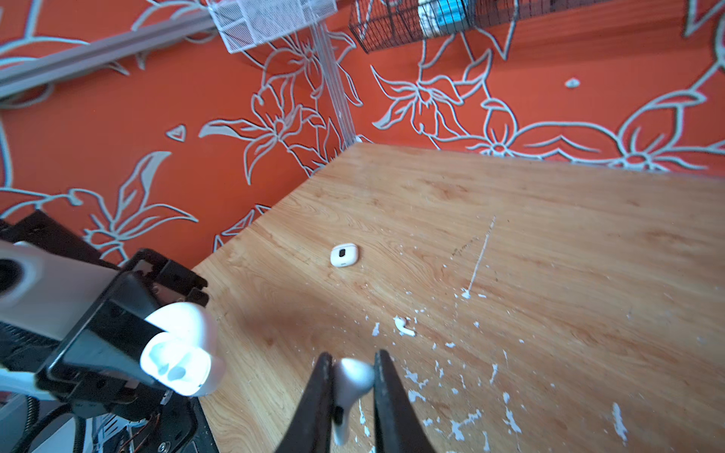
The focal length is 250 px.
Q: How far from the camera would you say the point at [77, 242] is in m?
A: 0.215 m
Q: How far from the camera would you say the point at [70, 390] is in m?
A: 0.176 m
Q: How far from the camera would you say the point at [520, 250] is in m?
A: 0.398 m
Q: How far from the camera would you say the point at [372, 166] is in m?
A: 0.747 m
